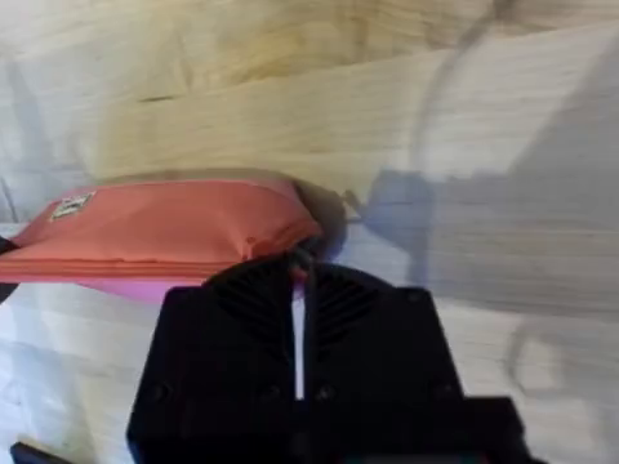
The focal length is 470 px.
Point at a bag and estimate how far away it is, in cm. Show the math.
Pixel: (161, 226)
Edge pixels: (12, 251), (322, 230)
Size in pixels = √((322 - 12)² + (251 - 230)²) = 311 px
Real size ≈ 18.4 cm
Depth = focal length · real size / size in pixels = 470 · 18.4 / 311 = 27.8 cm
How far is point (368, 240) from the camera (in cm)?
27.8
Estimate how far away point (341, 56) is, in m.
0.254
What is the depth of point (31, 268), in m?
0.264
